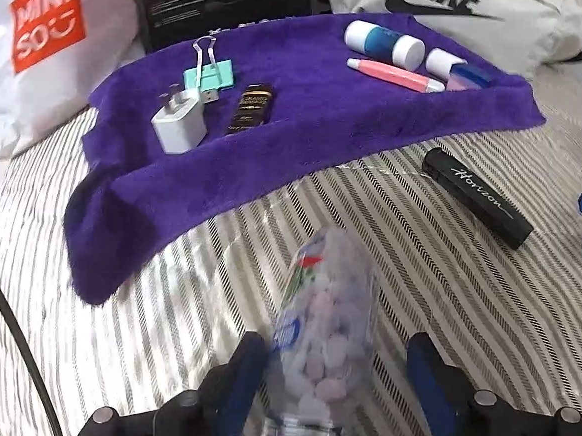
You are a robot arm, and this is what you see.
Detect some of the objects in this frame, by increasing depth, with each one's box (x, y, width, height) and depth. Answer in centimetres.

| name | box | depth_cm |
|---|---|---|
| purple towel | [64, 14, 481, 290] | 12.4 |
| white power adapter | [152, 85, 55, 69] | 15.9 |
| blue white glue stick | [426, 48, 66, 43] | 20.5 |
| teal binder clip | [183, 35, 51, 68] | 21.2 |
| pink highlighter | [347, 58, 98, 34] | 22.6 |
| blue white glue stick | [344, 20, 81, 51] | 23.5 |

